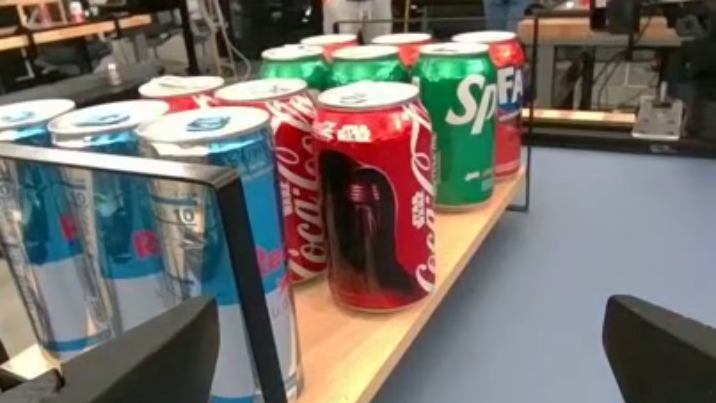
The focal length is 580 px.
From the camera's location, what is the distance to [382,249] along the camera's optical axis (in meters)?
0.315

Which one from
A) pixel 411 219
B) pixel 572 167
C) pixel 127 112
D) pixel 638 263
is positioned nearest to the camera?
pixel 127 112

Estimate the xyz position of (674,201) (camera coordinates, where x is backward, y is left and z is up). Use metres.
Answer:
(-0.551, -0.305, 0.000)

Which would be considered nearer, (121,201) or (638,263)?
(121,201)

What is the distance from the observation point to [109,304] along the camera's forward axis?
276mm

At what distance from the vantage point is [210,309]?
103mm

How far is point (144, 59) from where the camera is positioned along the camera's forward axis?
338.3 cm

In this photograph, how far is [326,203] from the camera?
0.322m

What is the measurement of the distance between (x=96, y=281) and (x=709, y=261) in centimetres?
42.9

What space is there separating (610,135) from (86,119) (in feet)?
2.099

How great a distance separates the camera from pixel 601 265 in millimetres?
448

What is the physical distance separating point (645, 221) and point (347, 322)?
0.331 m

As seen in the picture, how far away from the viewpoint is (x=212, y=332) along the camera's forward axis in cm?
10.2

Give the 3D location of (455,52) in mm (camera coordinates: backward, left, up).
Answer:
(-418, -70, 107)

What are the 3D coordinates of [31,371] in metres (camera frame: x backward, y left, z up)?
(-0.312, 0.180, -0.094)

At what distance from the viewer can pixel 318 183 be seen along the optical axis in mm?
324

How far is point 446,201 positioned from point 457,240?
0.046 meters

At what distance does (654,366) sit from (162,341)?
3.00 inches

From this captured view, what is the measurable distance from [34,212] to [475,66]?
11.62 inches

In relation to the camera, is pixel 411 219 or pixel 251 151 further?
pixel 411 219

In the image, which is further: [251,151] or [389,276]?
[389,276]

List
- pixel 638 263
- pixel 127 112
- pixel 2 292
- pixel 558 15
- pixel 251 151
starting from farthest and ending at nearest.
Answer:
pixel 2 292, pixel 558 15, pixel 638 263, pixel 127 112, pixel 251 151

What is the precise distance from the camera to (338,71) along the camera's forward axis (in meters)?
0.441
